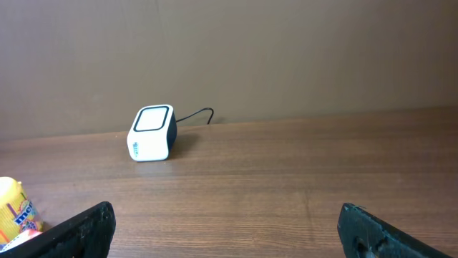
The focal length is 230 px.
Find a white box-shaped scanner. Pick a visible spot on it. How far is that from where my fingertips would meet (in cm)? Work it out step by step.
Where the fingertips would meet: pixel (226, 213), depth ≈ 9.5 cm
White box-shaped scanner: pixel (152, 136), depth ≈ 48.8 cm
Ahead = object depth - fingertip depth = 48.8 - 9.5 = 39.3 cm
Right of the fingertips ≈ -15.7 cm
Down from the fingertips ≈ -1.7 cm
Distance = √(ahead² + right² + down²) = √(39.3² + (-15.7)² + (-1.7)²) = 42.4 cm
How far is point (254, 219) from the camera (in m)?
0.327
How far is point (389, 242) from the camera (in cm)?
6.6
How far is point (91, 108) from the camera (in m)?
0.681
